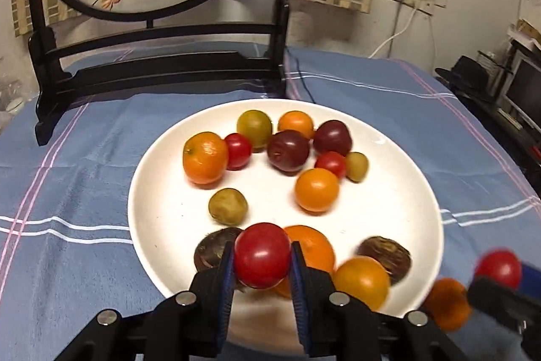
Q: Can I get the width of the red tomato, in millimeters? Digits only.
A: 24
Q: what is distance of the white plate to the camera
Measure in millimeters. Digits only.
A: 220
